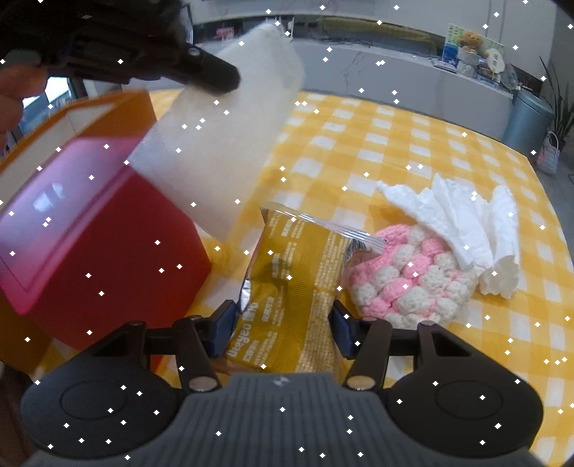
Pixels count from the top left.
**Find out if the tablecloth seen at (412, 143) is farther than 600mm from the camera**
No.

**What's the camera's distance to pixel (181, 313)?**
182mm.

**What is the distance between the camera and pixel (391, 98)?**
1278mm.

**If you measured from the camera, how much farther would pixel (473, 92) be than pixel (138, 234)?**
872mm.

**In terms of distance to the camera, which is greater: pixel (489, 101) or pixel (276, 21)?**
Pixel (276, 21).

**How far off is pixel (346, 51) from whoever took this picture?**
1172mm.

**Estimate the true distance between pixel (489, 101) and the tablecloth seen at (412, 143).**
1314mm.

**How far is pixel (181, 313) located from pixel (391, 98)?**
1550mm.

